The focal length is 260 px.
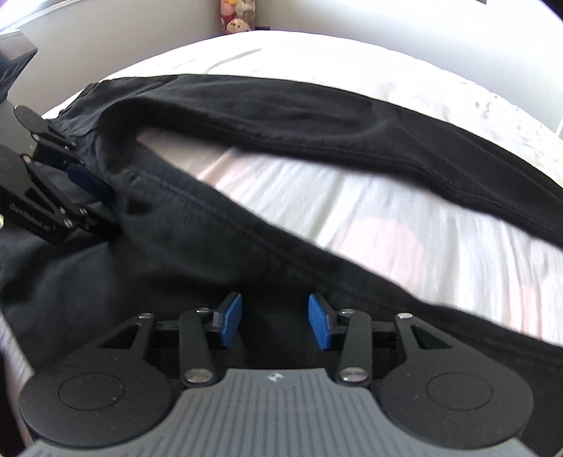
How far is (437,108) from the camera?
344mm

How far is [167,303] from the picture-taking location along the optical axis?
12.8cm

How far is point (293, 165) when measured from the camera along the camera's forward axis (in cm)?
22.0

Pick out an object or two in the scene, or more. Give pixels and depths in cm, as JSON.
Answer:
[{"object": "sheet", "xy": [352, 210], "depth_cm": 18.7}]

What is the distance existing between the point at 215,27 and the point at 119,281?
218.4cm

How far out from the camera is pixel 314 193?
19.8cm

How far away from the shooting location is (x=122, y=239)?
6.05 inches

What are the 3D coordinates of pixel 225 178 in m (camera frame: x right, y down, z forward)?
(-0.043, -0.046, 0.208)

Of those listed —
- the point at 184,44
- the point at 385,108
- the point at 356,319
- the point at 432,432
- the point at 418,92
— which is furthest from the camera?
the point at 184,44

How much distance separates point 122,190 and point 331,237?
0.155 meters

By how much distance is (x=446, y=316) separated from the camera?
0.386 feet

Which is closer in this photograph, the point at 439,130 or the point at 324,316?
the point at 324,316

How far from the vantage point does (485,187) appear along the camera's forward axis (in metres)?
0.202

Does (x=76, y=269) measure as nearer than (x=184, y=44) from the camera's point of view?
Yes

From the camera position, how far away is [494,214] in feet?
0.629

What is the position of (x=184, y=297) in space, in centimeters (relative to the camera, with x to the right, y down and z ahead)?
(-5.1, 3.4, 13.1)

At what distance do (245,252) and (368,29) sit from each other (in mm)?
1889

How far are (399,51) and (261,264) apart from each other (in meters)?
1.854
